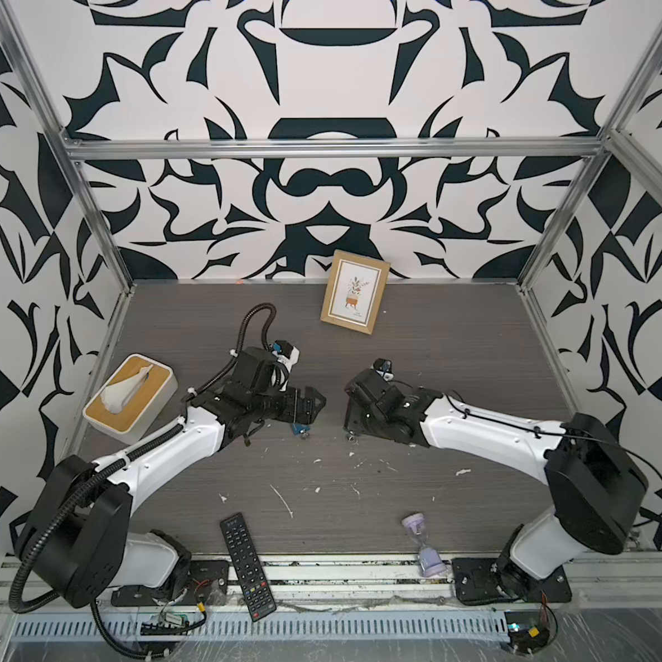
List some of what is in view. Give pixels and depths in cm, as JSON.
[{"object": "black remote control", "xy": [258, 597], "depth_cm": 73.0}, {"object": "purple hourglass timer", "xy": [431, 566], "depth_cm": 74.7}, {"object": "white cable duct", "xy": [57, 626], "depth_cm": 71.4}, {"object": "wooden picture frame", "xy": [354, 289], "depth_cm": 109.7}]
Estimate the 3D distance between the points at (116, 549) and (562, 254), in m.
1.204
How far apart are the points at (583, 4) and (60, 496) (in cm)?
112.0
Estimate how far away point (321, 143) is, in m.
0.960
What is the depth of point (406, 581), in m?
0.767
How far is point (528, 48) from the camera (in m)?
0.820
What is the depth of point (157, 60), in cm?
83.0
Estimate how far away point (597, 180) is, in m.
1.003
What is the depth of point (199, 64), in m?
0.828
